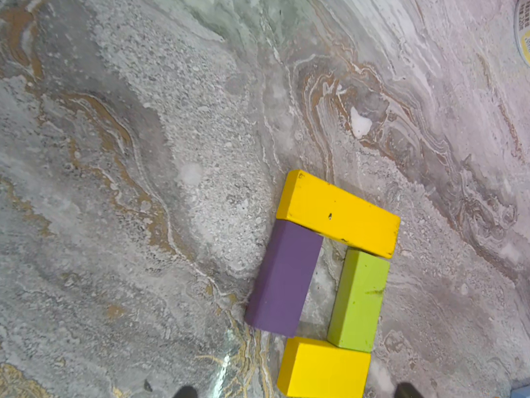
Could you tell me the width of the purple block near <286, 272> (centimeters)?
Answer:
3.2
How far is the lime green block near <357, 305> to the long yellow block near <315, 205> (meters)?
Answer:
0.071
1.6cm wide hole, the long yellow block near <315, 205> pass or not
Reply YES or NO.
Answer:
NO
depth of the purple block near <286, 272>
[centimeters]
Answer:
19.2
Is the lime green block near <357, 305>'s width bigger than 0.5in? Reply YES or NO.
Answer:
YES
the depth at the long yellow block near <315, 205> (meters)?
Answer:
0.201
